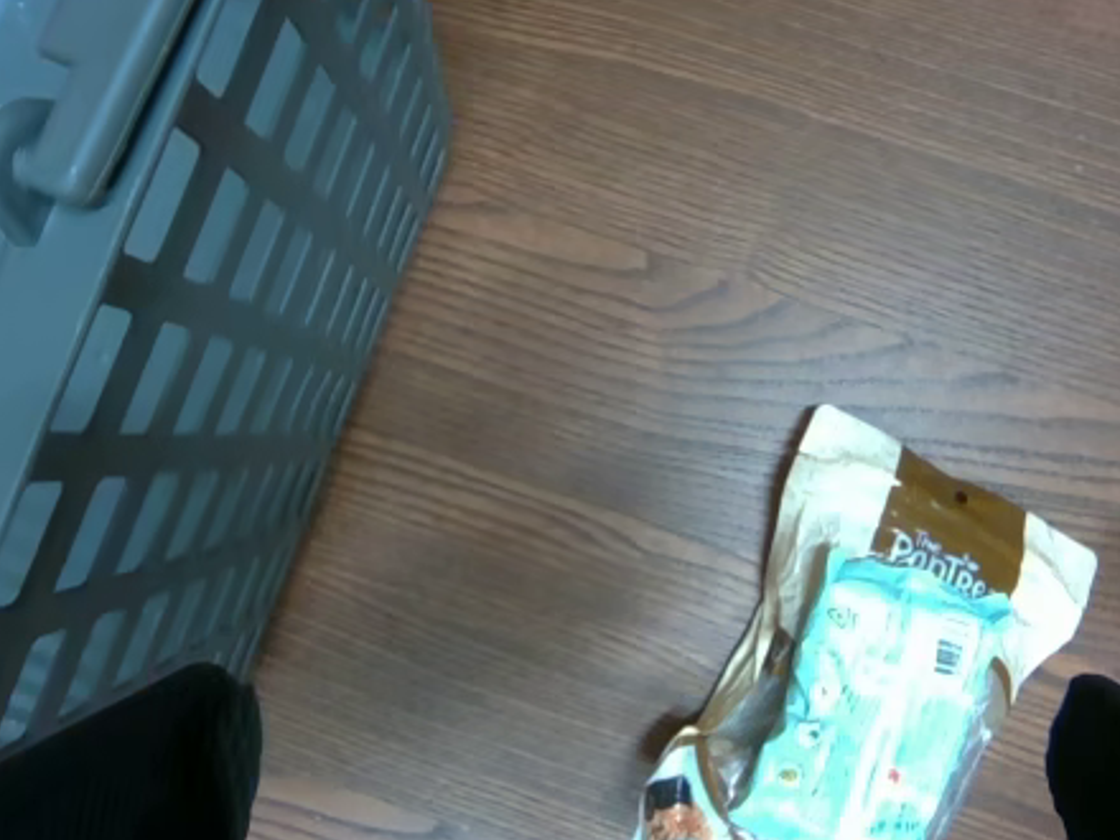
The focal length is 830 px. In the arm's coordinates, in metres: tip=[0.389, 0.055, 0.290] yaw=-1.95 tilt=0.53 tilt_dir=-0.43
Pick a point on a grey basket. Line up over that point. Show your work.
Grey basket: pixel (136, 151)
Where the gripper would land: (617, 539)
Error right in the image ≈ -0.084 m
Error up in the image ≈ 0.082 m
Image right, in the arm's axes = (cos(yaw), sin(yaw)) = (cos(-1.95), sin(-1.95)) = (-0.370, -0.929)
Image up, in the arm's axes = (-sin(yaw), cos(yaw)) = (0.929, -0.370)
Move = error right · image right + error up · image up = -0.084 · (-0.370, -0.929) + 0.082 · (0.929, -0.370) = (0.107, 0.048) m
Goal = tip + move = (0.389, 0.055) + (0.107, 0.048) = (0.496, 0.103) m
Distance to move = √(0.107² + 0.048²) = 0.117 m
Lined up already (within 0.02 m)? 0.117 ≥ 0.02, so no
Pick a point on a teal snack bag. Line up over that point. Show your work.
Teal snack bag: pixel (927, 584)
Where the gripper would land: (617, 539)
Error right in the image ≈ 0.131 m
Error up in the image ≈ -0.016 m
Image right, in the arm's axes = (cos(yaw), sin(yaw)) = (cos(-1.95), sin(-1.95)) = (-0.370, -0.929)
Image up, in the arm's axes = (-sin(yaw), cos(yaw)) = (0.929, -0.370)
Move = error right · image right + error up · image up = 0.131 · (-0.370, -0.929) + (-0.016) · (0.929, -0.370) = (-0.063, -0.116) m
Goal = tip + move = (0.389, 0.055) + (-0.063, -0.116) = (0.326, -0.061) m
Distance to move = √((-0.063)² + (-0.116)²) = 0.132 m
Lined up already (within 0.02 m)? 0.132 ≥ 0.02, so no
